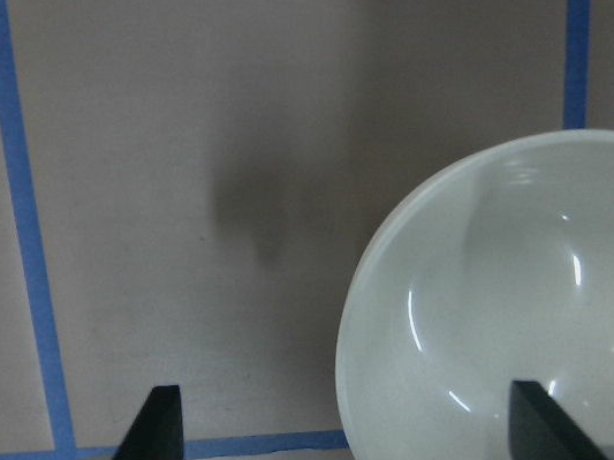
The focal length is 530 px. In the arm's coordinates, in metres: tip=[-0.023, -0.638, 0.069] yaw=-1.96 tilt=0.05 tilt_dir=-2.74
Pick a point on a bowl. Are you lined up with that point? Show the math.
Bowl: at (518, 266)
Spot straight below the gripper: (323, 305)
Offset right in the picture ~ 0.087 m
Offset up in the picture ~ 0.015 m
Picture right, in the arm's axes = (cos(yaw), sin(yaw)) = (cos(-1.96), sin(-1.96)) = (-0.379, -0.925)
Picture up, in the arm's axes = (-sin(yaw), cos(yaw)) = (0.925, -0.379)
Move = offset right * picture right + offset up * picture up = 0.087 * (-0.379, -0.925) + 0.015 * (0.925, -0.379) = (-0.019, -0.086) m
Target = tip + move = (-0.023, -0.638) + (-0.019, -0.086) = (-0.042, -0.724) m
Distance to move = sqrt((-0.019)**2 + (-0.086)**2) = 0.088 m
Lined up (within 0.02 m)? 0.088 >= 0.02, so no
